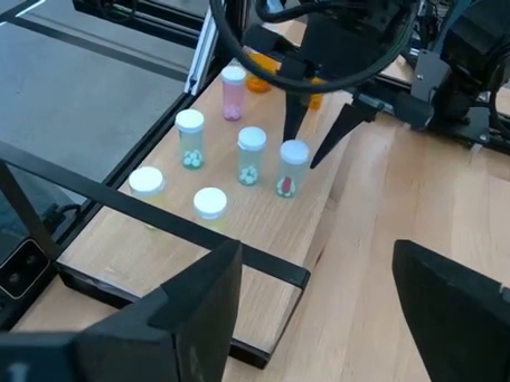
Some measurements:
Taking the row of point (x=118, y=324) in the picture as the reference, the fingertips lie above it.
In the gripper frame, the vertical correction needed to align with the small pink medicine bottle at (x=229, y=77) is 0.042m up.
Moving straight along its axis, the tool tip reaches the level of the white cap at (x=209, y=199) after 0.178m.
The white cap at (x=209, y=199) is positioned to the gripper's left.
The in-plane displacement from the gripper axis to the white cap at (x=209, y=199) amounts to 0.071m left and 0.047m down.
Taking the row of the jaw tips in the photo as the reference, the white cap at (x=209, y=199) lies above it.
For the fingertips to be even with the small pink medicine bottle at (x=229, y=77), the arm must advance 0.319m.
